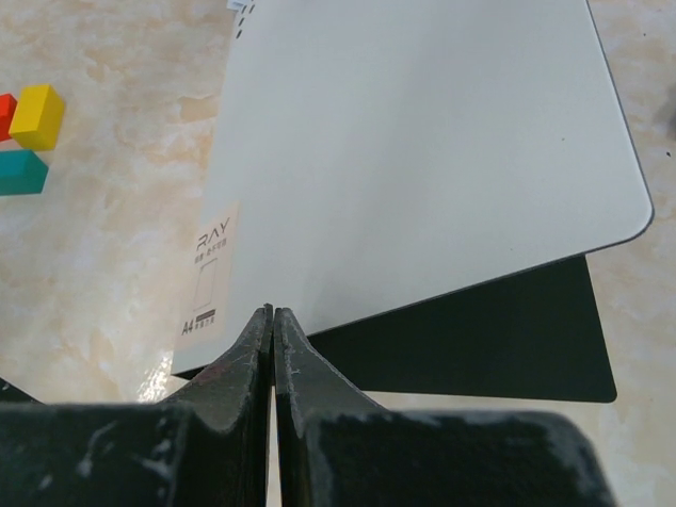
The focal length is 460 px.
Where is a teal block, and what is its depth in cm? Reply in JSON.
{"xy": [4, 174], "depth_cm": 34.0}
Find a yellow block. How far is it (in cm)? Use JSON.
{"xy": [38, 108], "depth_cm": 36.8}
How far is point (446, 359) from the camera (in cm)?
26.3
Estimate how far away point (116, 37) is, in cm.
43.2
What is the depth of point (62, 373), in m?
0.291
